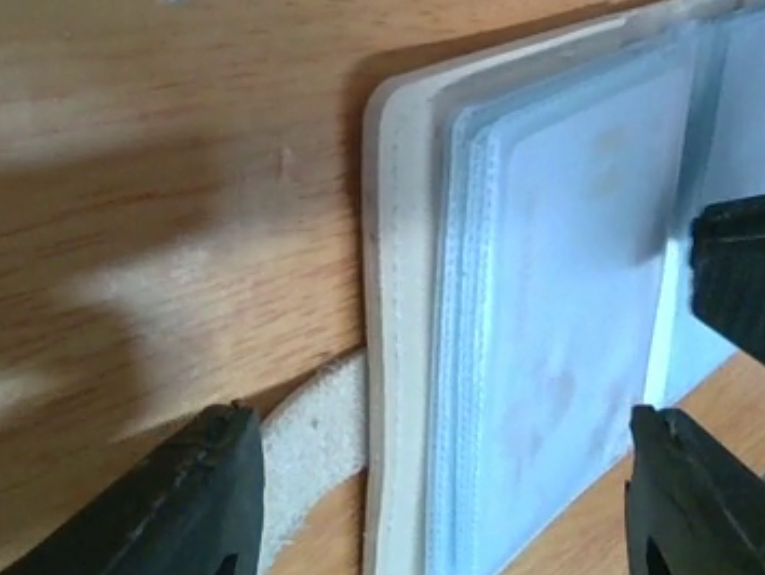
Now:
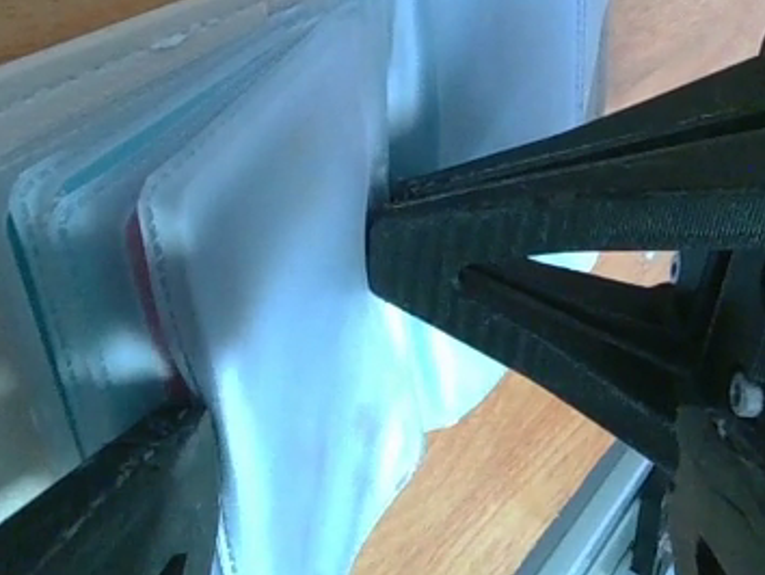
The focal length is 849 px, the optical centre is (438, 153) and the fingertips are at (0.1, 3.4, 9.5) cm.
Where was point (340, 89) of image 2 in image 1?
[652, 110]
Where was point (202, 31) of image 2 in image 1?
[583, 48]
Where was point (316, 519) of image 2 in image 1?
[548, 442]
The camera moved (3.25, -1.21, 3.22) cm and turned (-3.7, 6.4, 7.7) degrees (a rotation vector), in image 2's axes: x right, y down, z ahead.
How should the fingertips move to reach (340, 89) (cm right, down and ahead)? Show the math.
Same point in image 1: (652, 110)
Lens distortion: small
Corrected for the turn = (652, 110) rotated by (3.7, -6.4, -7.7) degrees = (544, 35)
Parallax in x = 544 - 340 = 204 px
Pixels from centre = 544 - 438 = 106 px
Depth = (focal length · move right - pixels from centre · move ahead) / parallax = (849 · 3.25 - 106 · 3.22) / 204 = (2759.25 - 341.32) / 204 = 2417.93 / 204 = 11.9 cm
Right of the camera = (x - centre x) · depth / focal length = (340 - 438) · 11.9 / 849 = -1.4 cm
Down from the camera = (y - centre y) · depth / focal length = (89 - 153) · 11.9 / 849 = -0.9 cm
From the fingertips = (right, down, depth) - fingertips = (-1.4, -0.9, 11.9) - (0.1, 3.4, 9.5) = (-1.5, -4.3, 2.4) cm
Would closing now pinch that exact spot? no
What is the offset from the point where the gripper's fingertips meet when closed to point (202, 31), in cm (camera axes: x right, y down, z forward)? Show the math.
Same point in image 1: (583, 48)
Lens distortion: small
Corrected for the turn = (583, 48) rotated by (3.7, -6.4, -7.7) degrees = (469, -19)
Parallax in x = 469 - 202 = 267 px
Pixels from centre = 469 - 438 = 31 px
Depth = (focal length · move right - pixels from centre · move ahead) / parallax = (849 · 3.25 - 31 · 3.22) / 267 = (2759.25 - 99.82) / 267 = 2659.43 / 267 = 10.0 cm
Right of the camera = (x - centre x) · depth / focal length = (202 - 438) · 10.0 / 849 = -2.8 cm
Down from the camera = (y - centre y) · depth / focal length = (31 - 153) · 10.0 / 849 = -1.4 cm
From the fingertips = (right, down, depth) - fingertips = (-2.8, -1.4, 10.0) - (0.1, 3.4, 9.5) = (-2.9, -4.8, 0.5) cm
Would closing now pinch that exact spot? no
